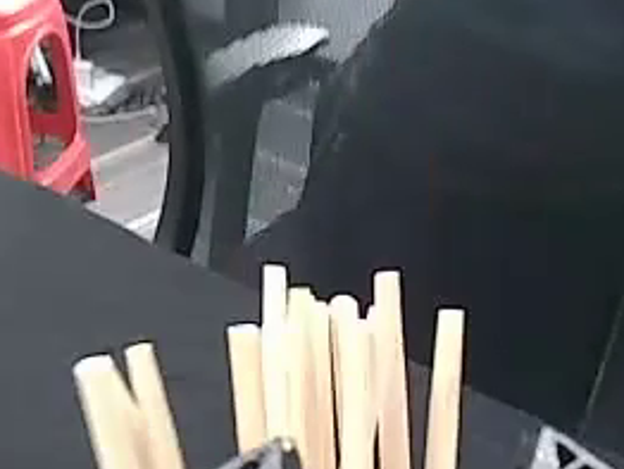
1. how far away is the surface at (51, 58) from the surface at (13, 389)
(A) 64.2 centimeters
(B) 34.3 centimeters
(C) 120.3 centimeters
(C) 120.3 centimeters
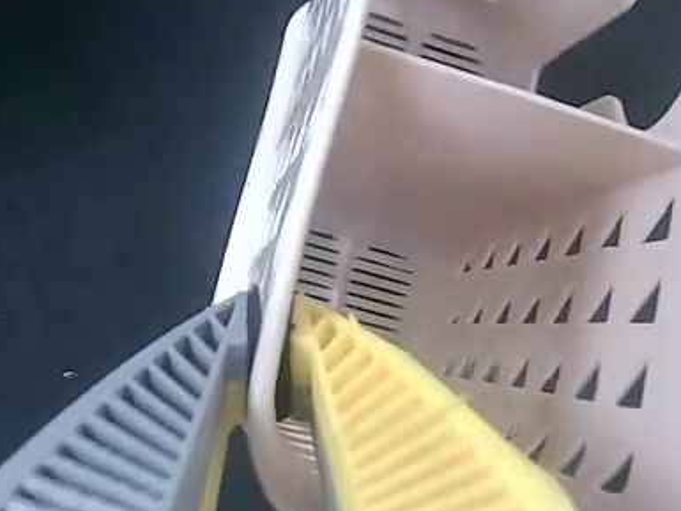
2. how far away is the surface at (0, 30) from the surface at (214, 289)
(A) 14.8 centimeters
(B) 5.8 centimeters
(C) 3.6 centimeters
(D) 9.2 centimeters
(A) 14.8 centimeters
